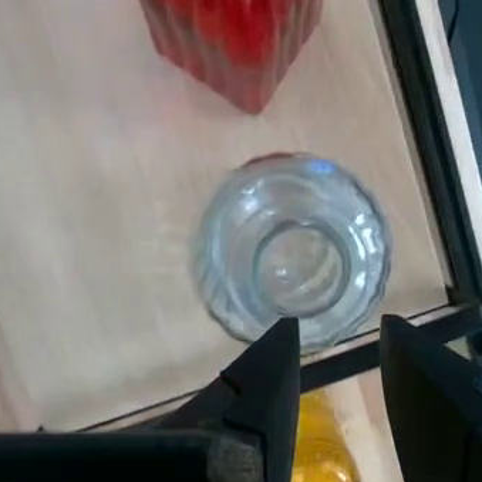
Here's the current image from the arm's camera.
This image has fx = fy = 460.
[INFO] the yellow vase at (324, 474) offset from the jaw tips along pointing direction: 5 inches.
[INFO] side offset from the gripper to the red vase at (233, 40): 1 inch to the left.
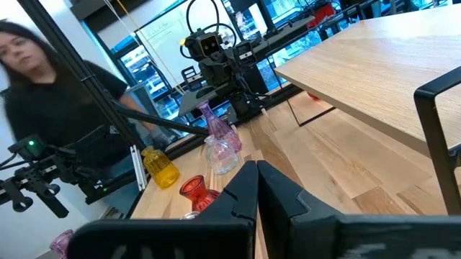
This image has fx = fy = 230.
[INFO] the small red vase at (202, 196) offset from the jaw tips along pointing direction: 6 inches.
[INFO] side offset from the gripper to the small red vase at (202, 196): 2 inches to the left.
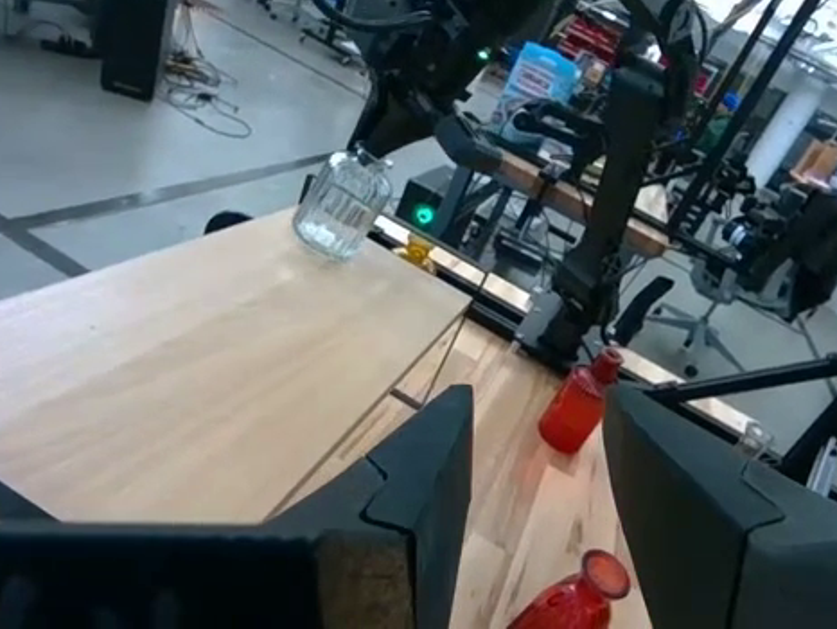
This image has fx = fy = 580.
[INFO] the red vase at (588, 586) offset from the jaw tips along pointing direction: 8 inches.
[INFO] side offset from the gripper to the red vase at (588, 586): 2 inches to the right.
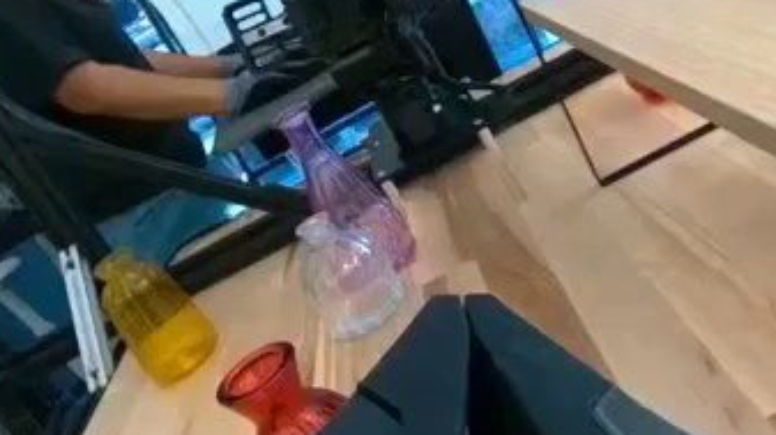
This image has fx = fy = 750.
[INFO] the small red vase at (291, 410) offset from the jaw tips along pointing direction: 6 inches.
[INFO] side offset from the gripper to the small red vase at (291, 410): 2 inches to the left.
